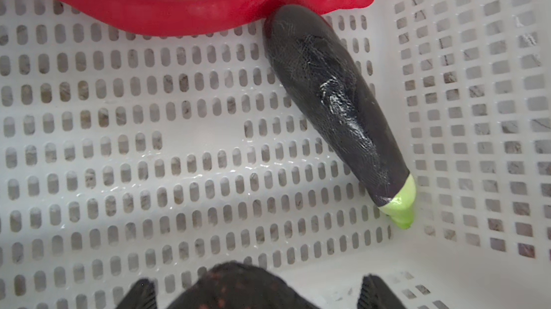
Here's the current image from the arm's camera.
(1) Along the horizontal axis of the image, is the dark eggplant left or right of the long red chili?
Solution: right
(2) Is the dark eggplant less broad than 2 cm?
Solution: no
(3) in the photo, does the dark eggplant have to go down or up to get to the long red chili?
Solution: up
